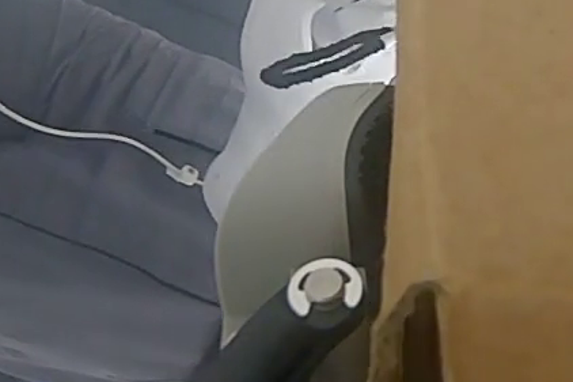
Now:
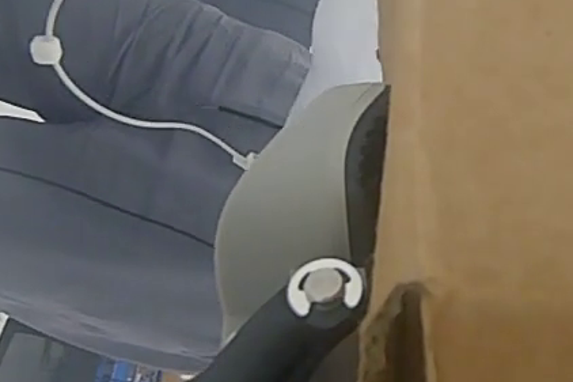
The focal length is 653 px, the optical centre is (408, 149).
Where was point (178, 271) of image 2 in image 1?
[106, 292]
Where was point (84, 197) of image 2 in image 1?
[12, 220]
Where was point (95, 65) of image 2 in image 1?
[29, 85]
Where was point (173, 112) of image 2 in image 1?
[108, 130]
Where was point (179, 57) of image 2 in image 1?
[116, 80]
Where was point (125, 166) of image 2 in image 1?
[55, 189]
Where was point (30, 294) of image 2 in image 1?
out of view
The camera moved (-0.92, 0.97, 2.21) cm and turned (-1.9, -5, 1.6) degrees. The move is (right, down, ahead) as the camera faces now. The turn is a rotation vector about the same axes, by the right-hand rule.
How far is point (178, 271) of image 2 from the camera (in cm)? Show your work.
Match in image 1: (106, 292)
Lens distortion: small
Without the rotation = (106, 292) rotated by (1.9, 5, -1.6) degrees = (178, 272)
Shift in y = 272 - 271 = 1 px, too small to triangulate
Estimated depth ~ 69.2 cm
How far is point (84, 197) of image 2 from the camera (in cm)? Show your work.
Match in image 1: (12, 220)
Lens distortion: too large to triangulate
Estimated depth ~ 67.6 cm
